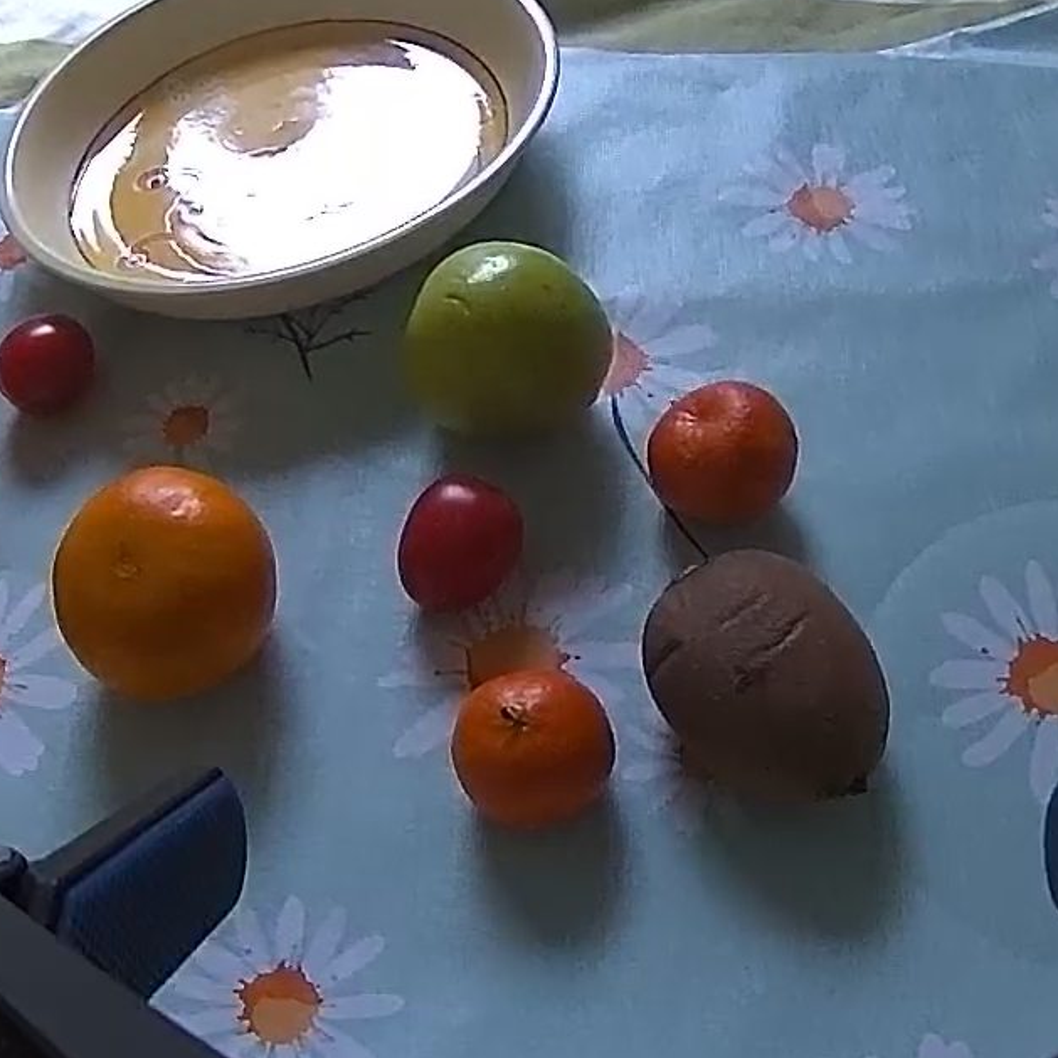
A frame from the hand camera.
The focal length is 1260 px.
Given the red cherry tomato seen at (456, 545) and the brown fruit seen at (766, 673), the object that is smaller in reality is the red cherry tomato.
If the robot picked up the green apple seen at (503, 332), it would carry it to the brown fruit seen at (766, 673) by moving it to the right in the frame.
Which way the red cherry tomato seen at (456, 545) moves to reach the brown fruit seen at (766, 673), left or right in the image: right.
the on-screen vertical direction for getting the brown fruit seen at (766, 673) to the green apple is up
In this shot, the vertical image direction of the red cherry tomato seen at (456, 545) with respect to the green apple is down.
